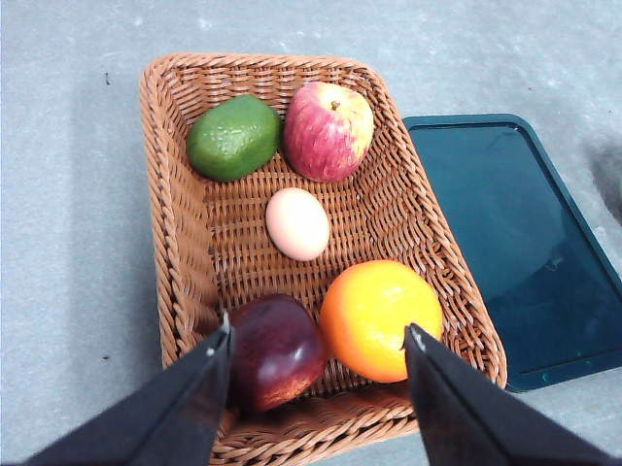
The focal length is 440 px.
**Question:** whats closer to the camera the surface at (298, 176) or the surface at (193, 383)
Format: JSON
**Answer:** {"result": "surface at (193, 383)"}

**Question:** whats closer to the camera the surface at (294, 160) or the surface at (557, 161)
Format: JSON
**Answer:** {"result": "surface at (294, 160)"}

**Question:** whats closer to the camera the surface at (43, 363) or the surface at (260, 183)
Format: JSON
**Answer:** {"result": "surface at (43, 363)"}

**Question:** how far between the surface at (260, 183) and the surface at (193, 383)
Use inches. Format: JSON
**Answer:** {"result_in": 11.2}

